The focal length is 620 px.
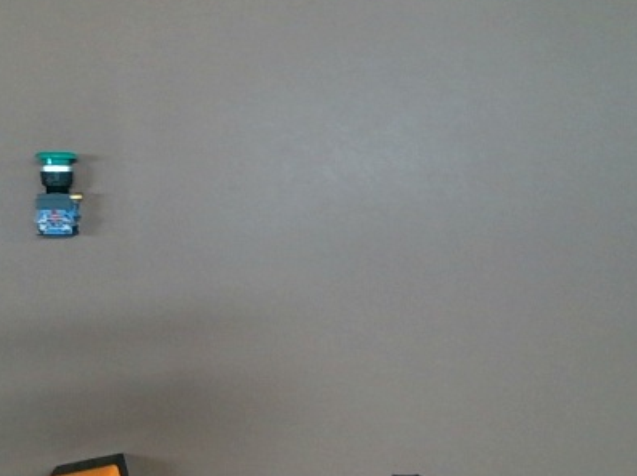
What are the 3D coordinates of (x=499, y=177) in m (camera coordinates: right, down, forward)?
(0.171, -0.058, 0.618)

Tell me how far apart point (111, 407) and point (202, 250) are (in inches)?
7.13

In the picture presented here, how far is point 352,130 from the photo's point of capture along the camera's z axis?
0.602 meters

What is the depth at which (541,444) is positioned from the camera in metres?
0.633

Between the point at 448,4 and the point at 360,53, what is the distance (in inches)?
3.72

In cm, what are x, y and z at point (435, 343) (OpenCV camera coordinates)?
(11.3, 10.4, 61.9)

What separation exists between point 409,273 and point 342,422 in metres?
0.161

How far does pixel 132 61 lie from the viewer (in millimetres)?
579

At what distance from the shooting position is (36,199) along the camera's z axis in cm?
57.4

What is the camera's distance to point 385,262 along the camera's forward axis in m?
0.611

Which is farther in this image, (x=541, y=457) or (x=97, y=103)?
(x=541, y=457)

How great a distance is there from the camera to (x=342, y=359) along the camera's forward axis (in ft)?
2.003

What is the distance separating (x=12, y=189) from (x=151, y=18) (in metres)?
0.212

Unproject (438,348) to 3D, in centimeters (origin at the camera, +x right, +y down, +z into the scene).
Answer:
(11.6, 10.9, 62.0)

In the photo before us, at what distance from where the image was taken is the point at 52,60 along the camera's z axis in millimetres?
571

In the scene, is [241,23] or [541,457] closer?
[241,23]

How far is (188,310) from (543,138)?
0.378 metres

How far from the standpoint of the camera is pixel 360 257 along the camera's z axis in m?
0.608

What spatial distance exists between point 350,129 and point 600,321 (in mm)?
308

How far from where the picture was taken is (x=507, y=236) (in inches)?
24.47
